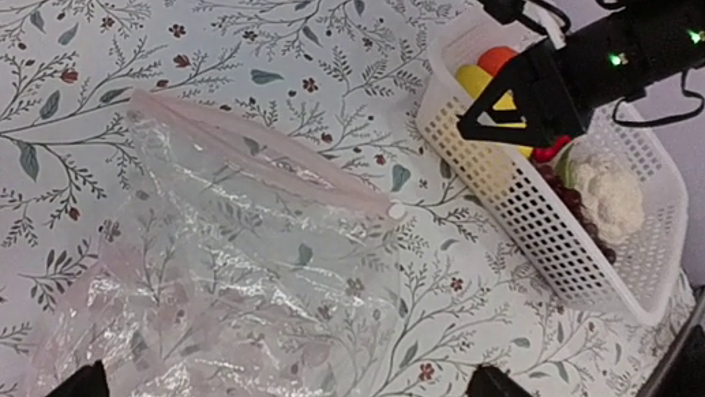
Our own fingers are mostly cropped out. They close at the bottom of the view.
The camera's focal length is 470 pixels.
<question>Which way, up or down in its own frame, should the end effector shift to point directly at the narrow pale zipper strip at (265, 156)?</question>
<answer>Down.</answer>
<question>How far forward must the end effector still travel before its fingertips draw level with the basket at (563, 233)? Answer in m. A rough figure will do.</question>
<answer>0.23 meters.</answer>
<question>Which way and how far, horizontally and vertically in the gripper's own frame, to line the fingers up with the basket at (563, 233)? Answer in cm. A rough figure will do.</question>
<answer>Right 24 centimeters / down 13 centimeters.</answer>
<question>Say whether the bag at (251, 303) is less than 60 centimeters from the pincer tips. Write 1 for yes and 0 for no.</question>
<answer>1</answer>
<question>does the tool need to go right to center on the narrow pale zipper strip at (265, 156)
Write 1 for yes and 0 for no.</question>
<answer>0</answer>
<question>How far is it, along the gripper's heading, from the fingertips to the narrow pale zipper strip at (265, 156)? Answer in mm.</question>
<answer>300 millimeters.</answer>
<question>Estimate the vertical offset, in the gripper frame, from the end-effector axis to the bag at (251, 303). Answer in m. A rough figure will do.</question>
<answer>Down 0.15 meters.</answer>
